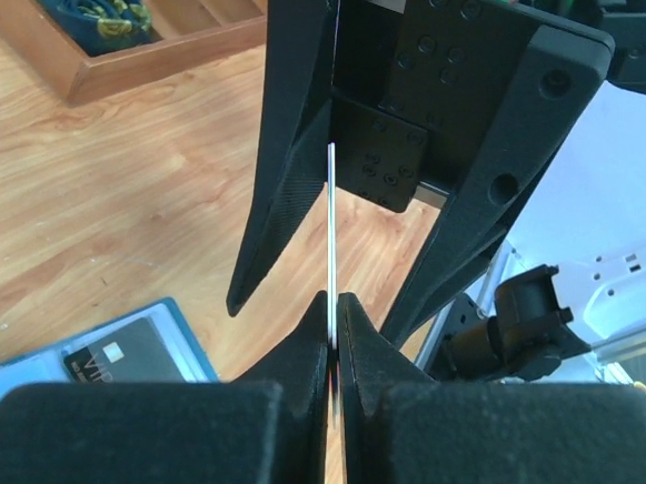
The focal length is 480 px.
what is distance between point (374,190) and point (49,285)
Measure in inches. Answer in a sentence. They're about 9.0 inches apart.
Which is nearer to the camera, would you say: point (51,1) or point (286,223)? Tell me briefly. Point (286,223).
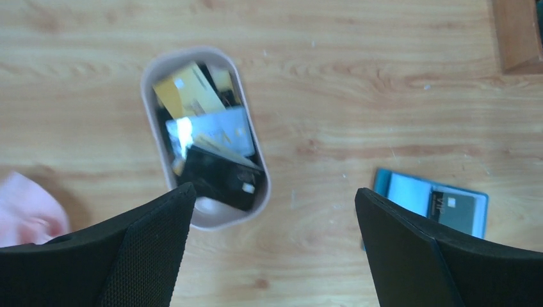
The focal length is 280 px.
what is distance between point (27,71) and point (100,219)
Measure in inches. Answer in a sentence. They're about 7.4 inches apart.
